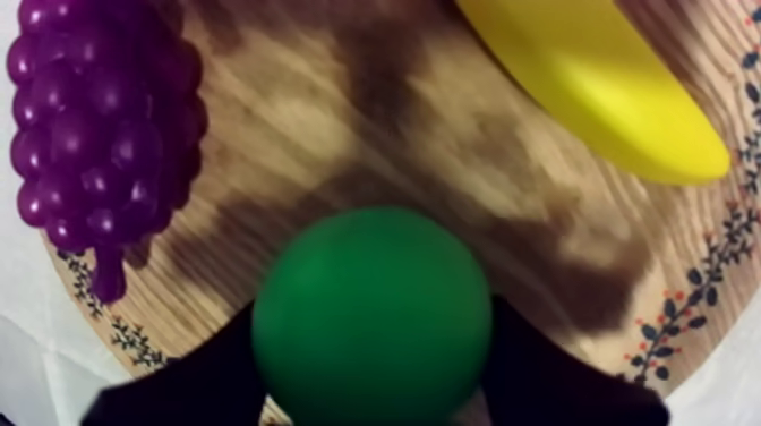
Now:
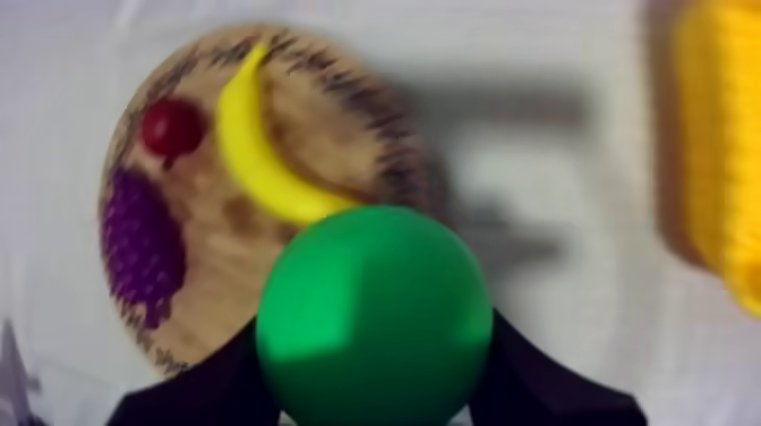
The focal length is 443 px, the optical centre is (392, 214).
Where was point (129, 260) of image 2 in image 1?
[59, 147]
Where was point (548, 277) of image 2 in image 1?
out of view
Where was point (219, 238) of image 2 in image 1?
[303, 113]
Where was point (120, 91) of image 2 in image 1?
out of view
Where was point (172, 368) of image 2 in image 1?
[142, 360]
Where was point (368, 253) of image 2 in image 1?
moved
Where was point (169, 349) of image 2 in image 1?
[137, 326]
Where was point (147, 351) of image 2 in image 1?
[93, 318]
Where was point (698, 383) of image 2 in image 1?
out of view
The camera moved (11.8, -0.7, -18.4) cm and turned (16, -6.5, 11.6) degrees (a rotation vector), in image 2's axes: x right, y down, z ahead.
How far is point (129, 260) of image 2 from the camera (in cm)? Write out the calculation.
Same point in image 1: (59, 147)
Lens distortion: too large to triangulate
Depth by eye: about 28.5 cm
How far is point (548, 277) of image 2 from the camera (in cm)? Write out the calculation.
Same point in image 1: out of view, so can't triangulate
Depth by eye: about 27.1 cm
